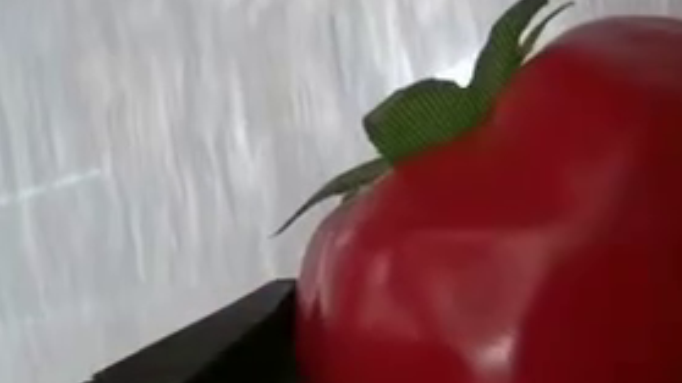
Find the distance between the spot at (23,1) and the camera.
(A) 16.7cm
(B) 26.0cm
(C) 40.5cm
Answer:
(A)
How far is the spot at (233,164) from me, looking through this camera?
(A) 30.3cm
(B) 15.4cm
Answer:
(B)
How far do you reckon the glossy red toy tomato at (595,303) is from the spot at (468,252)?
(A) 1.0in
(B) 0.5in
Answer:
(B)
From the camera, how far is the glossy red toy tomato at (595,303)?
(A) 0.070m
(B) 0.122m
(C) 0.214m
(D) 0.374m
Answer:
(A)
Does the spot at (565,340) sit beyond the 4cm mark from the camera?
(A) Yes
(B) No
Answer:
(A)
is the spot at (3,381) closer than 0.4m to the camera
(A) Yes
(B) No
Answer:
(A)
